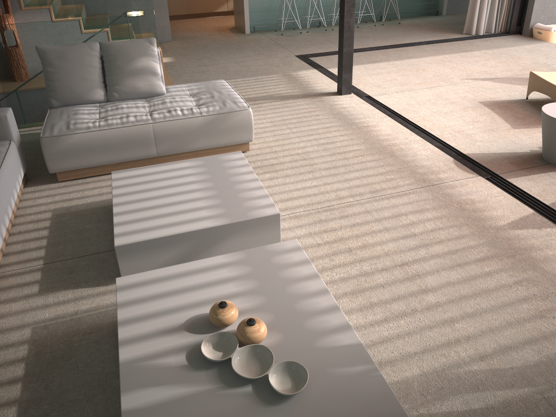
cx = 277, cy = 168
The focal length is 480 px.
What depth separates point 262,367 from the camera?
5.78 ft

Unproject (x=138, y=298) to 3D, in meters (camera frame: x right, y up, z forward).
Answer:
(-0.61, -0.57, 2.11)

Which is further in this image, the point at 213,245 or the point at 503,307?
the point at 213,245

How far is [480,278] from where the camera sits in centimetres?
254

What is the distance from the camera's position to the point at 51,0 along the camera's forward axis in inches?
242

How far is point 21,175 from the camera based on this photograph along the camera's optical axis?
341 centimetres

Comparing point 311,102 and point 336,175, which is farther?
point 311,102

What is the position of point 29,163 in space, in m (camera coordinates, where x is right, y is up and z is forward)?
(-2.06, 0.04, 3.97)

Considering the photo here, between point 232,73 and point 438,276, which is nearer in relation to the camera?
point 438,276

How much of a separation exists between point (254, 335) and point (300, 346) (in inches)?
7.4

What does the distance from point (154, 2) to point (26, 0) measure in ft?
7.06

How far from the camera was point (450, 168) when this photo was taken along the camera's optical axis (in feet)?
12.0

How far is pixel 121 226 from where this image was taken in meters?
2.63

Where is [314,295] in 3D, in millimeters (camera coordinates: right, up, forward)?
(158, -557, 2098)

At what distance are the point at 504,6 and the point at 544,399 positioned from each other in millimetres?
7319

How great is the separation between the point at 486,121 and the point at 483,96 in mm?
746

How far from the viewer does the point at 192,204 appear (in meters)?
2.81

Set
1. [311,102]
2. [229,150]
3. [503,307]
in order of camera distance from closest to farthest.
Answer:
[503,307]
[229,150]
[311,102]

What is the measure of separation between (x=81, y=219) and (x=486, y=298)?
8.15ft

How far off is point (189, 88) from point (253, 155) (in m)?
0.97

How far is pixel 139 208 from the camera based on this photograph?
2.79 m

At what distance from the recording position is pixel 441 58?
666cm

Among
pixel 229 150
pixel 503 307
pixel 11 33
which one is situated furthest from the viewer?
pixel 11 33
